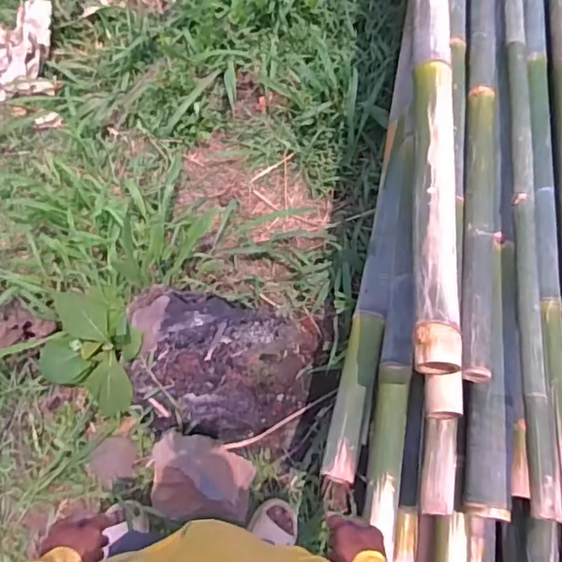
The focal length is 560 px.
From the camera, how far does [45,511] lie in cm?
128.1

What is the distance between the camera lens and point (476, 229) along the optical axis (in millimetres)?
1123

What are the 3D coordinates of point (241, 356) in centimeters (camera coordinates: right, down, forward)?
(-9.4, 17.7, 131.2)

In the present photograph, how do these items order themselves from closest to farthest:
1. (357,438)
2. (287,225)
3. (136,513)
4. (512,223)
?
(357,438)
(512,223)
(136,513)
(287,225)

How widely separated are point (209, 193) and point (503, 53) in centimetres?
84.5

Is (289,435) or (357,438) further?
(289,435)

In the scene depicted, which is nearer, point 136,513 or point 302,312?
point 136,513

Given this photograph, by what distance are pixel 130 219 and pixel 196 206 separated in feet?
0.65

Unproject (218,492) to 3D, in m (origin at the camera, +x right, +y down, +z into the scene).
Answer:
(-0.126, 0.426, 1.128)

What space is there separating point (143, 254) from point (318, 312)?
48.7 cm

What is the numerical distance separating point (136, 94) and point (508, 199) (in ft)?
3.87

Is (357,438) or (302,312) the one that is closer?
(357,438)

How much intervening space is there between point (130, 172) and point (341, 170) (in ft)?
2.10

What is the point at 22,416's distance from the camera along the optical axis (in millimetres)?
1372

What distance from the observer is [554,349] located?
40.98 inches

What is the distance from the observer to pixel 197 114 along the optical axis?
1.71 meters

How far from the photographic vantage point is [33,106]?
1.75 meters

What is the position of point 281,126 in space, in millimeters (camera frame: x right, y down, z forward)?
(1, -474, 1708)

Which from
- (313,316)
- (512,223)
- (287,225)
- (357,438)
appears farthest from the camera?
(287,225)

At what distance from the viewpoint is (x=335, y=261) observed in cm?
148.8

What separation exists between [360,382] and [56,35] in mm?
1509

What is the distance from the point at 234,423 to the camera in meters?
1.34

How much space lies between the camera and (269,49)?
5.878ft
